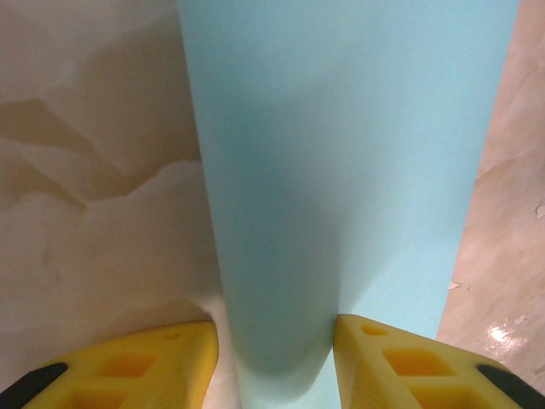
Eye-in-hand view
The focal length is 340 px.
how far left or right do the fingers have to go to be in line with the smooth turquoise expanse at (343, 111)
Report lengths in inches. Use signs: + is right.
0.6
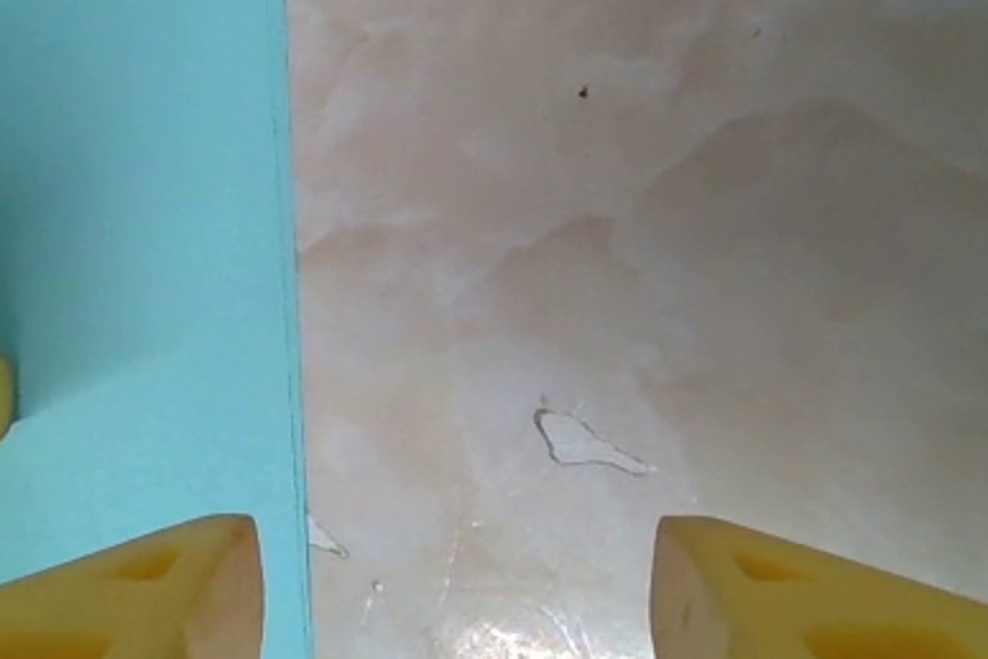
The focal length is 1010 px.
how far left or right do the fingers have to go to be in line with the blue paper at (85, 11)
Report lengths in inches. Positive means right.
-2.8
